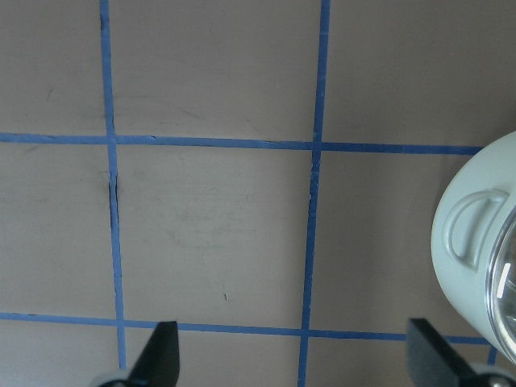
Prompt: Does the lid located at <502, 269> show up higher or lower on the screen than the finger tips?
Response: higher

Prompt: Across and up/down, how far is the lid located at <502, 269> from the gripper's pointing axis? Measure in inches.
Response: right by 7.8 inches; down by 1.0 inches

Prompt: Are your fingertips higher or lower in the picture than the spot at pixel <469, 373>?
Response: higher

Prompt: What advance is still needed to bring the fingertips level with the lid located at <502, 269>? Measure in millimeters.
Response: 160 millimeters

